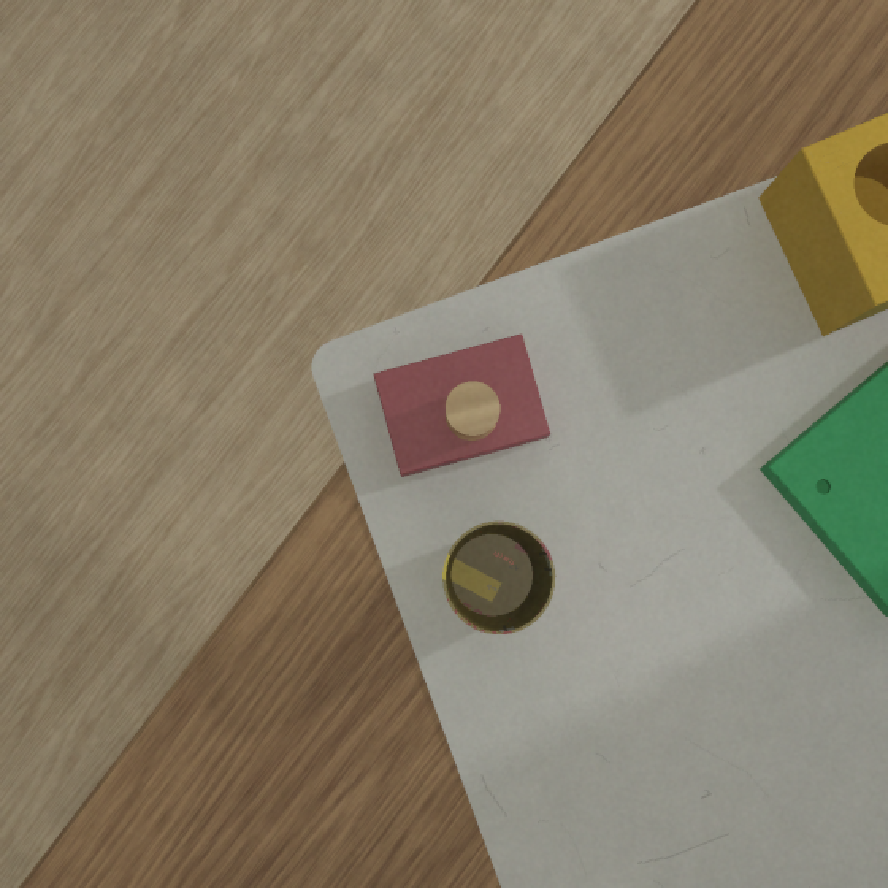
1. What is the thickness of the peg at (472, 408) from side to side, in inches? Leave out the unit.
0.8
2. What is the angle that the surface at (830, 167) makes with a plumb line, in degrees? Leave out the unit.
90
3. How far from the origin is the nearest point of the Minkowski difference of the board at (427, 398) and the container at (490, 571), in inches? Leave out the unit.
1.1
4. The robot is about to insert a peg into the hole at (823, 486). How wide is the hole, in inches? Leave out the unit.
0.2
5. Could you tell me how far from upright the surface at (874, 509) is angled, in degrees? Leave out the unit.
90
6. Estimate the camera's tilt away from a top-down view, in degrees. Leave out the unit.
6
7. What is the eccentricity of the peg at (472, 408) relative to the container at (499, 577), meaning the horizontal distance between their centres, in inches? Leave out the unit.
2.5
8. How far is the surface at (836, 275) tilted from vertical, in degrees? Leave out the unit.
0
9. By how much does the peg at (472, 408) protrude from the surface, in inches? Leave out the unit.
0.7
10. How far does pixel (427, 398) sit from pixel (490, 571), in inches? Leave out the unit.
2.8
